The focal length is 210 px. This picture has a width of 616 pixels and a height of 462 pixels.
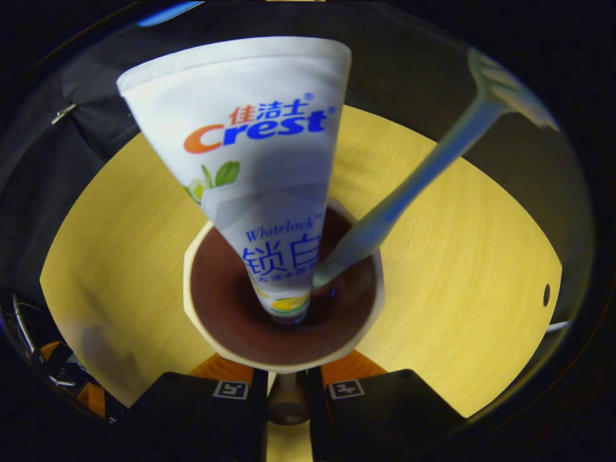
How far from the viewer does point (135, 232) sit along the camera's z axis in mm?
217

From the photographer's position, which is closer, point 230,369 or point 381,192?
point 230,369

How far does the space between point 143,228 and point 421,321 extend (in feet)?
1.23

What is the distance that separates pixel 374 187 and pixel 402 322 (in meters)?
0.18

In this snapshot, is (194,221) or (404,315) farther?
(194,221)

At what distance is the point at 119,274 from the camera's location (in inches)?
7.49

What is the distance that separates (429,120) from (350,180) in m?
0.20

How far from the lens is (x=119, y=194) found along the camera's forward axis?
9.91 inches

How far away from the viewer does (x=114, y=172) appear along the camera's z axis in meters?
0.28

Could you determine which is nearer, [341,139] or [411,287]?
[411,287]

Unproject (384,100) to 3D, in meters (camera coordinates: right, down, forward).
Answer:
(0.135, -0.245, 0.262)

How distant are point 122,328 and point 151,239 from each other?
0.15 metres

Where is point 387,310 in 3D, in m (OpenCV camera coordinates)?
(0.083, 0.091, 0.186)

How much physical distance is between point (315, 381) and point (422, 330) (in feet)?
0.57

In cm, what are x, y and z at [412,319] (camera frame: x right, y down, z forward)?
(11.4, 10.4, 18.0)

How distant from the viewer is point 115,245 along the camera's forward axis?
209 mm

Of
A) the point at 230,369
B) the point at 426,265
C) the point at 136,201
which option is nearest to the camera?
the point at 230,369

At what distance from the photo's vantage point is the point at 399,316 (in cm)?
18.3

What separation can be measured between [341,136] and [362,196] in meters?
0.13

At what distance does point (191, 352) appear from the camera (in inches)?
6.25

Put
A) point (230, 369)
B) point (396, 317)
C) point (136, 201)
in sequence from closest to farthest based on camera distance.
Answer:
point (230, 369) < point (396, 317) < point (136, 201)

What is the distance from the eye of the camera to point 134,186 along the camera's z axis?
0.835ft

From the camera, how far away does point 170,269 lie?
19.8 centimetres
